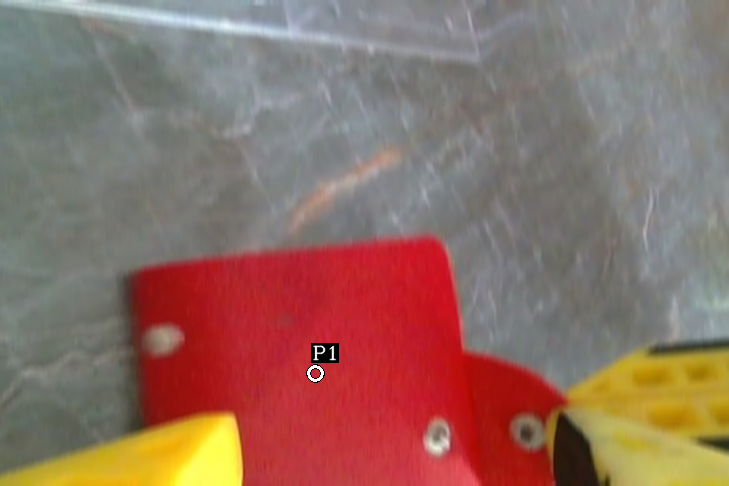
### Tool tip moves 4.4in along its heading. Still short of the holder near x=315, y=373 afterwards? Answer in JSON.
{"estimate": false}

